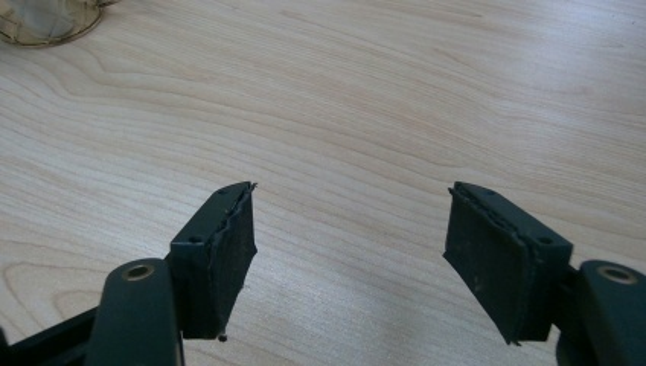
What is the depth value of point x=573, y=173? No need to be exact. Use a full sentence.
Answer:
In this image, the depth of point x=573, y=173 is roughly 17cm.
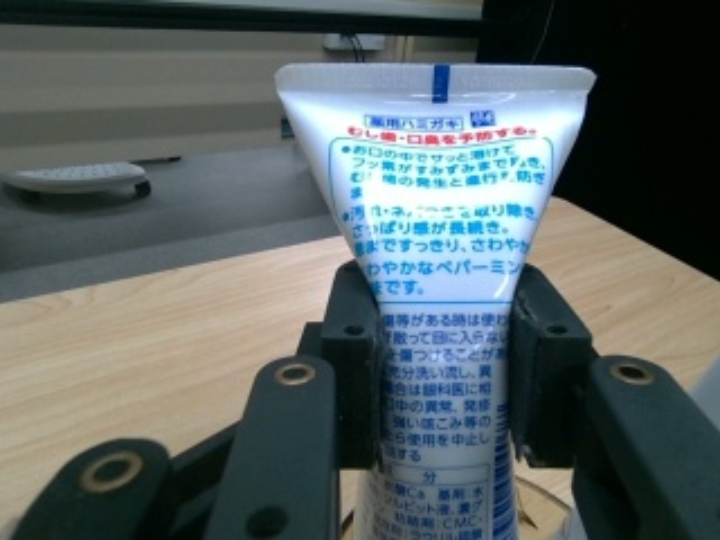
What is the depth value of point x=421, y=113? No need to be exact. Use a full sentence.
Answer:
In this image, the depth of point x=421, y=113 is roughly 9cm.
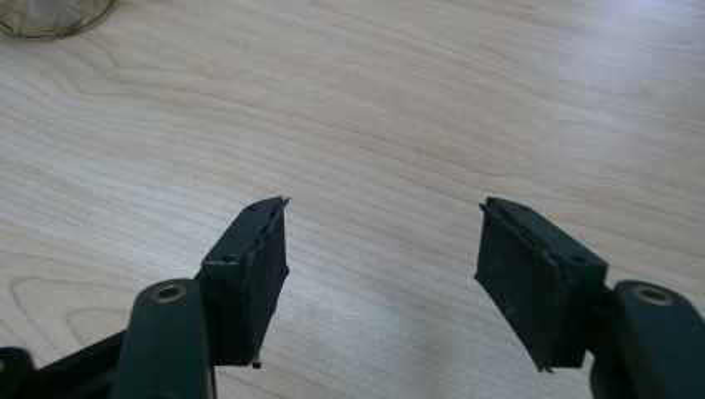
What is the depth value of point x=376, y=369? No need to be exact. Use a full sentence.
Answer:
In this image, the depth of point x=376, y=369 is roughly 12cm.
